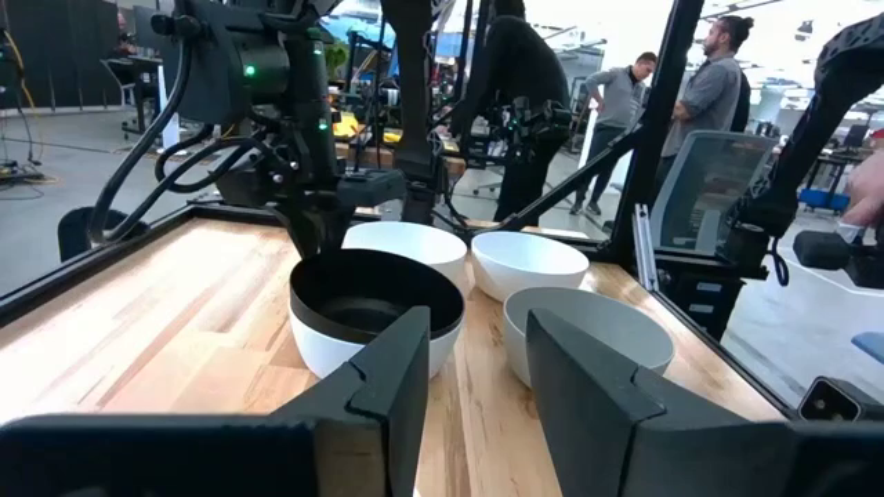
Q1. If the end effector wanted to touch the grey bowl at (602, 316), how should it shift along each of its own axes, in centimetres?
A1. right: 16.2, then down: 17.9, then forward: 34.1

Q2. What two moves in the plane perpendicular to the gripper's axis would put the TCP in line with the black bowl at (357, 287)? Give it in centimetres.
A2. left: 9.3, then down: 11.9

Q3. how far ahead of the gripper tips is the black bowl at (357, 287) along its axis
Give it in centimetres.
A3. 28.6

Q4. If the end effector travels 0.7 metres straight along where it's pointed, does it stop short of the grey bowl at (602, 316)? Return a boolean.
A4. false

